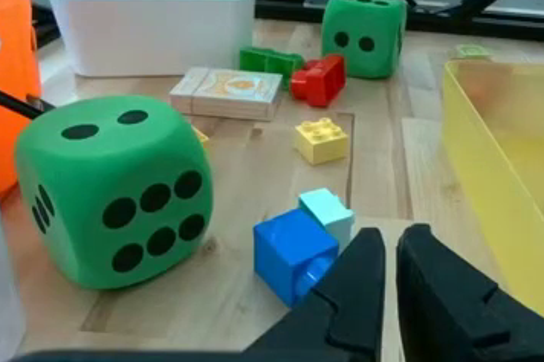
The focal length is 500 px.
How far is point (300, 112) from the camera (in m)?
0.47
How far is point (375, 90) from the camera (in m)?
0.52
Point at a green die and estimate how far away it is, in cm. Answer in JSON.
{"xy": [112, 164], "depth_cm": 23.3}
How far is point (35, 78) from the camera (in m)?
0.32
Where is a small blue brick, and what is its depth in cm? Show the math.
Position in the image: (295, 248)
Opposite edges: (263, 276), (317, 222)
Span in the image = √((317 − 263)² + (276 − 222)²) = 76 px
Physical span ≈ 4.2 cm
Depth = focal length × physical span / span in the image = 500 × 4.2 / 76 = 27.6 cm
